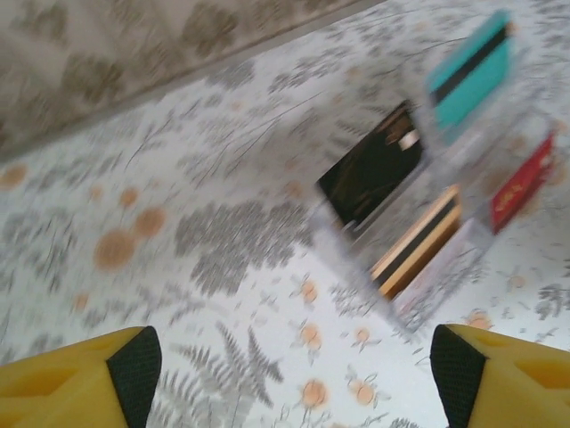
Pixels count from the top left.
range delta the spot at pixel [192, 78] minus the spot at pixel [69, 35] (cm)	7
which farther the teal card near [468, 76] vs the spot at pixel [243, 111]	spot at pixel [243, 111]
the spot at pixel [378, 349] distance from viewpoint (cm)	27
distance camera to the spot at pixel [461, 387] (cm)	8
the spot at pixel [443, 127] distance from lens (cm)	24
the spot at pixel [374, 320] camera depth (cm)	28
